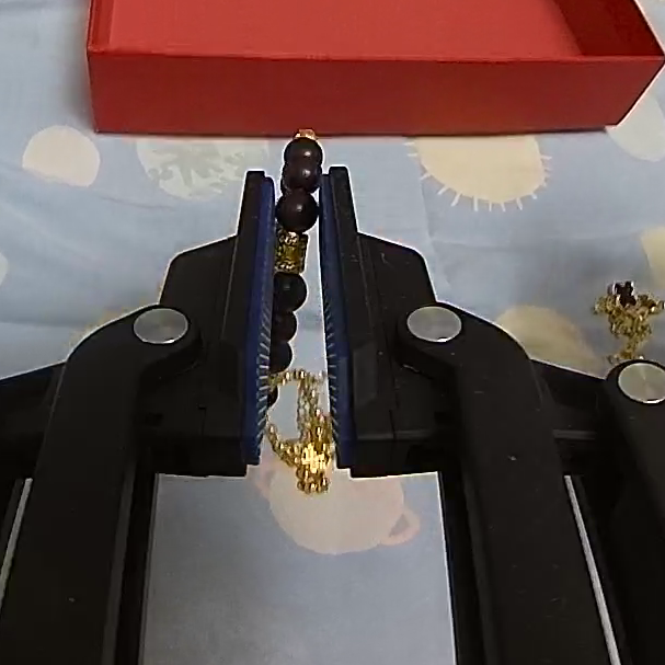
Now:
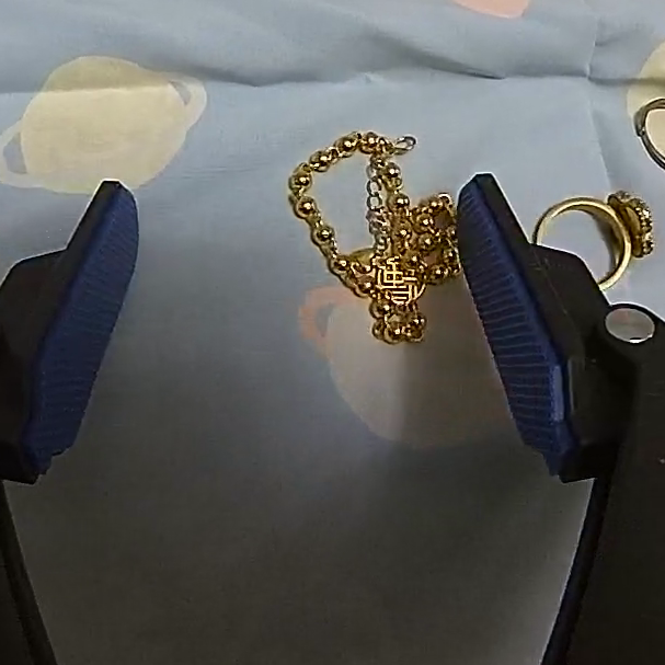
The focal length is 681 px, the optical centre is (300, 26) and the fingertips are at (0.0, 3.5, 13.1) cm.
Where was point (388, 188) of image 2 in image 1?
[310, 403]
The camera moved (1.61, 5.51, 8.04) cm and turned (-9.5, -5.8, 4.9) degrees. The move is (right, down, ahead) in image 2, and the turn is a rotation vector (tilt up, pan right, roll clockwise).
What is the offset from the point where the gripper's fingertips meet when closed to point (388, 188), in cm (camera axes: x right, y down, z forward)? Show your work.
Match in image 1: (310, 403)
Lens distortion: too large to triangulate
Depth by eye ≈ 13.2 cm
Right of the camera = (x − centre x) × depth / focal length = (388 − 300) × 13.2 / 681 = 1.7 cm
Down from the camera = (y − centre y) × depth / focal length = (188 − 26) × 13.2 / 681 = 3.1 cm
Offset = (right, down, depth) − fingertips = (1.7, 3.1, 13.2) − (0.0, 3.5, 13.1) = (1.7, -0.4, 0.1) cm
Is that point where the fingertips would close? yes
